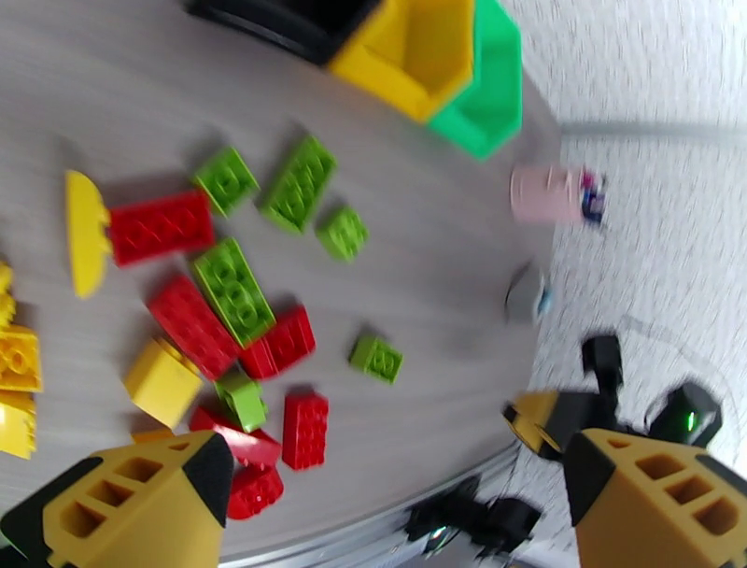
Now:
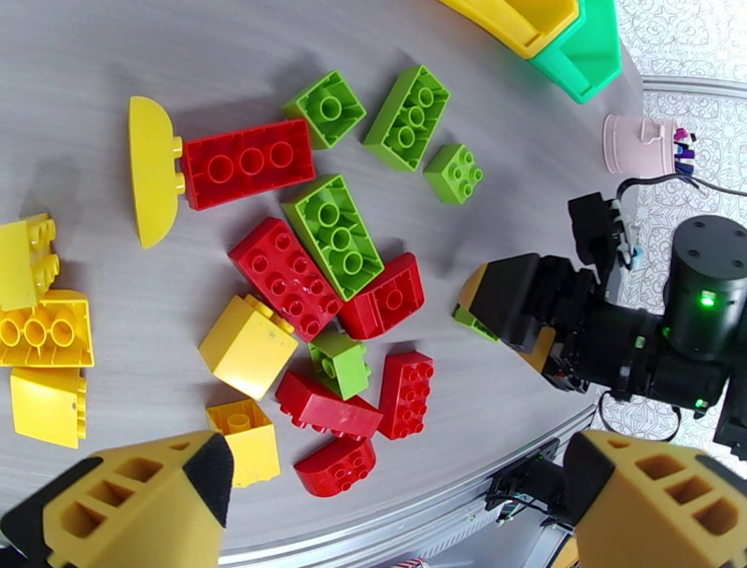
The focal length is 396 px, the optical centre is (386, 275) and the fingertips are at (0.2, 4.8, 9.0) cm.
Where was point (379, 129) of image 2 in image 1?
[272, 196]
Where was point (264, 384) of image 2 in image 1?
[176, 415]
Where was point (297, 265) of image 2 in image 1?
[199, 316]
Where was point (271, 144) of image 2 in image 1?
[177, 214]
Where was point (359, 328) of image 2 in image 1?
[256, 370]
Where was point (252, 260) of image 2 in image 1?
[163, 310]
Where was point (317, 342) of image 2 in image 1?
[220, 381]
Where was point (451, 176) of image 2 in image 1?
[338, 235]
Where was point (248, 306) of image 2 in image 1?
[161, 348]
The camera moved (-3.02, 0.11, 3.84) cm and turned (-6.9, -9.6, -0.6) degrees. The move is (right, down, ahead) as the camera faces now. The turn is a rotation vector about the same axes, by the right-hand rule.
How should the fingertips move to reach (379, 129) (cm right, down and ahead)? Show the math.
Same point in image 1: (272, 196)
Lens distortion: too large to triangulate
Depth ≈ 22.4 cm
Right of the camera ≈ -0.4 cm
Down from the camera ≈ -8.7 cm
From the fingertips = (right, down, depth) − fingertips = (-0.4, -8.7, 22.4) − (0.2, 4.8, 9.0) = (-0.6, -13.5, 13.4) cm
Between the fingers? no
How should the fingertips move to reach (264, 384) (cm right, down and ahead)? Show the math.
Same point in image 1: (176, 415)
Lens distortion: too large to triangulate
Depth ≈ 18.6 cm
Right of the camera ≈ -6.1 cm
Down from the camera ≈ 5.5 cm
From the fingertips = (right, down, depth) − fingertips = (-6.1, 5.5, 18.6) − (0.2, 4.8, 9.0) = (-6.3, 0.7, 9.6) cm
Between the fingers? no
